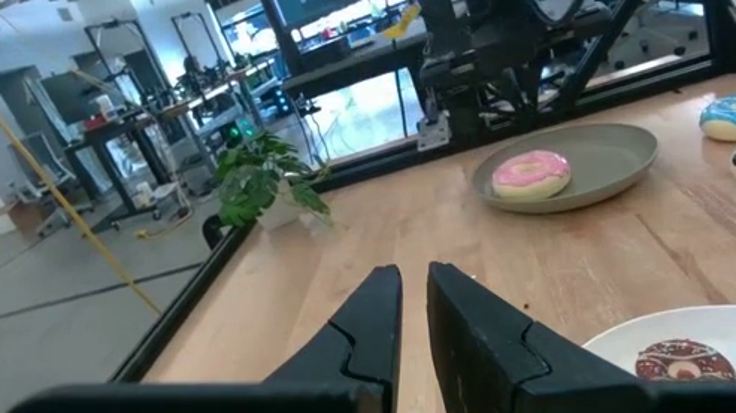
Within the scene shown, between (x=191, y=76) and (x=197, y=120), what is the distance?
444 millimetres

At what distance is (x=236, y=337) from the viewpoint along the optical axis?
0.458m

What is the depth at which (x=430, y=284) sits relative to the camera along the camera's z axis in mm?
101

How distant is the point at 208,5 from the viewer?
4.096 meters

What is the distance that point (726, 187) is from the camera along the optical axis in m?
0.399

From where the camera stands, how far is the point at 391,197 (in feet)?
2.069

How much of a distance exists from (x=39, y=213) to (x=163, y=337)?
4646 millimetres

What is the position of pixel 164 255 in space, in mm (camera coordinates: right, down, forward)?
(-1207, 292, 2866)

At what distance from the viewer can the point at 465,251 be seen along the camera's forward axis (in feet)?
1.487

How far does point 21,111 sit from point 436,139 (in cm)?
431.6

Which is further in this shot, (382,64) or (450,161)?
(382,64)

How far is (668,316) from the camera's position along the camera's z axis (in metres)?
0.282

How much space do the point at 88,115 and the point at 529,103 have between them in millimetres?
3920

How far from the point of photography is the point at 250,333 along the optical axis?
45.5 cm

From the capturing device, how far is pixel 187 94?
3897mm

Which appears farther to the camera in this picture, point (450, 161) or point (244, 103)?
point (244, 103)

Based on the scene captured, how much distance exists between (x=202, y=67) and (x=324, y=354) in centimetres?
446.4

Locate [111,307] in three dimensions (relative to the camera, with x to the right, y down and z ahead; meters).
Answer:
(-1.331, 0.526, 2.496)

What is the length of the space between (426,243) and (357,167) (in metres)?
0.269

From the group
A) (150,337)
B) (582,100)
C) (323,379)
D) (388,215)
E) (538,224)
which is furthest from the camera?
(582,100)

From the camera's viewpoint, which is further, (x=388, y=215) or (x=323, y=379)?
(x=388, y=215)

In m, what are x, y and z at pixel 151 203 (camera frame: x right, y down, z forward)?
(-1.604, -0.023, 3.558)

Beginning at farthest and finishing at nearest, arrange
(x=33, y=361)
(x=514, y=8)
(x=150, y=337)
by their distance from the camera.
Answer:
(x=33, y=361) > (x=150, y=337) > (x=514, y=8)
